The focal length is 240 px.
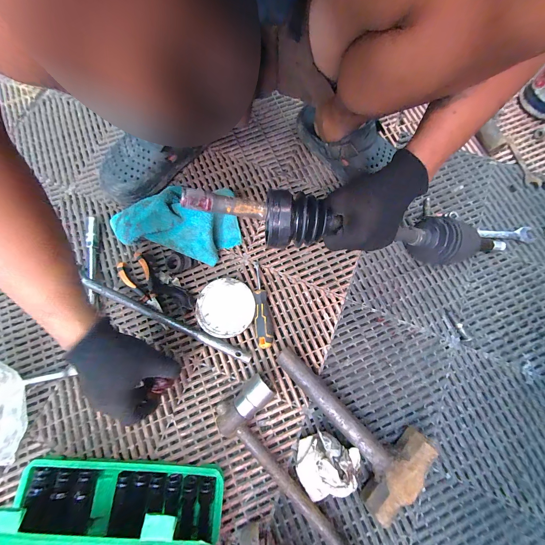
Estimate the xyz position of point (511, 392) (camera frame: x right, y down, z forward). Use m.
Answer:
(0.396, 0.199, 0.392)

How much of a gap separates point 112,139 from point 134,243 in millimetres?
283

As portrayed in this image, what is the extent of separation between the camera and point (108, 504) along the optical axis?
35.1 cm

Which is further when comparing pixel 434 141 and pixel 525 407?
pixel 525 407

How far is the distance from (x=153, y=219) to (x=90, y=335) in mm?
221

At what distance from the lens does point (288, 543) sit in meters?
0.349

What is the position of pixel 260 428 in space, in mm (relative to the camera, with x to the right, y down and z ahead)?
(-19, 253, 384)

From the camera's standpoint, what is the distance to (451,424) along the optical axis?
0.384m

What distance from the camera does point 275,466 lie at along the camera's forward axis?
0.345 metres

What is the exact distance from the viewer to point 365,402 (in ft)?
1.291

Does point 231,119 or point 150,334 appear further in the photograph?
point 150,334

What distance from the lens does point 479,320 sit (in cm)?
42.5

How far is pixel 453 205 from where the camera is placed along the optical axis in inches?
18.81

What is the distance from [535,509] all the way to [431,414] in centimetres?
18.5

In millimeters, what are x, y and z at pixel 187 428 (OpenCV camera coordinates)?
(-137, 253, 384)

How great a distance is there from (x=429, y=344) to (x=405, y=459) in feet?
0.597

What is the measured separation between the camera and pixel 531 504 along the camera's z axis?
35.7 centimetres

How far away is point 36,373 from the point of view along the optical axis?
404 mm

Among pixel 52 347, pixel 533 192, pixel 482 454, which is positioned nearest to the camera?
pixel 482 454

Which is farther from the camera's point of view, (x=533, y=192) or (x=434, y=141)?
(x=533, y=192)

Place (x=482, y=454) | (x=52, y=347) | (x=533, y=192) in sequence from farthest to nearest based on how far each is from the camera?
1. (x=533, y=192)
2. (x=52, y=347)
3. (x=482, y=454)

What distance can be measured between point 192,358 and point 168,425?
107 millimetres

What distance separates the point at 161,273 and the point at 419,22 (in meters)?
0.455
